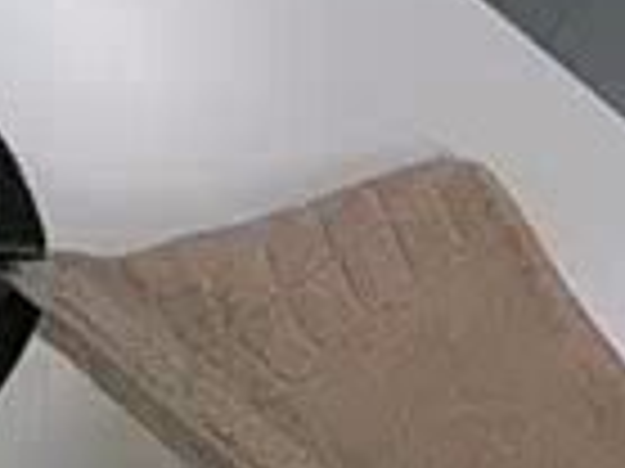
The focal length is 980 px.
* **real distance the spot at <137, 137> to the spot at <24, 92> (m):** 0.046
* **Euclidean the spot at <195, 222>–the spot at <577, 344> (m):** 0.170
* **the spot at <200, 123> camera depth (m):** 0.410
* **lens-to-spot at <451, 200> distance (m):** 0.419
